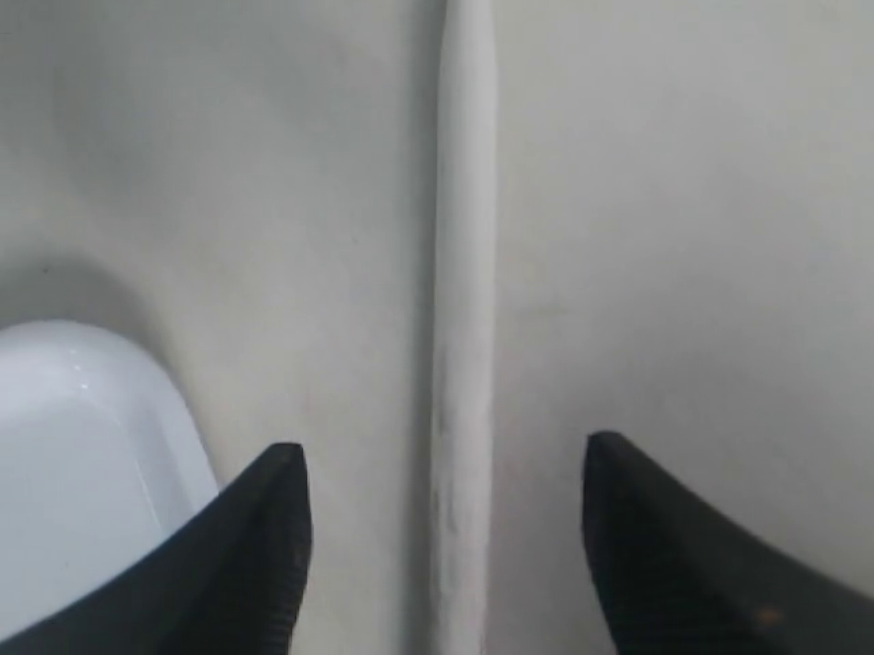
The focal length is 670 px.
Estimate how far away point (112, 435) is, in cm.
16.4
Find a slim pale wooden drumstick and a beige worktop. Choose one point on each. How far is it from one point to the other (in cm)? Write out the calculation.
Slim pale wooden drumstick: pixel (464, 274), depth ≈ 17.4 cm
Beige worktop: pixel (683, 205), depth ≈ 18.1 cm
Difference in the image plane ≈ 6.2 cm
Depth difference = 18.1 − 17.4 = 0.7 cm
Distance = √(difference in the image plane² + depth difference²) = √(6.2² + 0.7²) = 6.2 cm
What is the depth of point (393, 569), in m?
0.169
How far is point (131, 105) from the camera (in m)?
0.174
